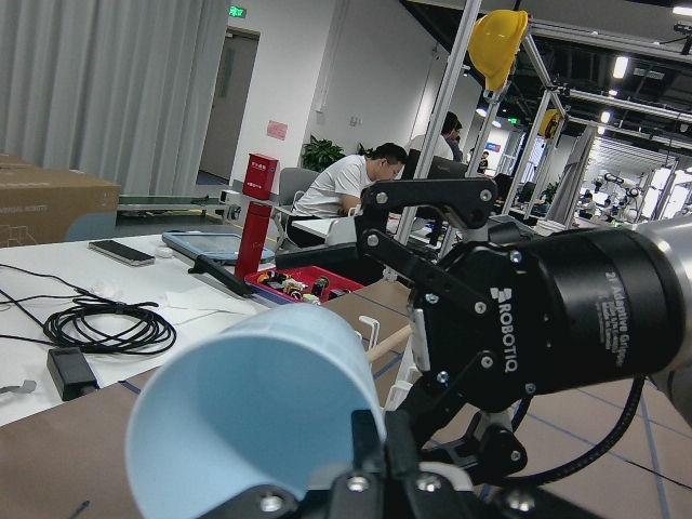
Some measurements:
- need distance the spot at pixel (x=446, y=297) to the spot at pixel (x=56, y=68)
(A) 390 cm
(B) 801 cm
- A
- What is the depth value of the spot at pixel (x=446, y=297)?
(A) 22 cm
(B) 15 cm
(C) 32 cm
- A
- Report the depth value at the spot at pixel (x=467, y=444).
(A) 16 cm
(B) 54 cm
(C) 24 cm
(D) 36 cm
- C
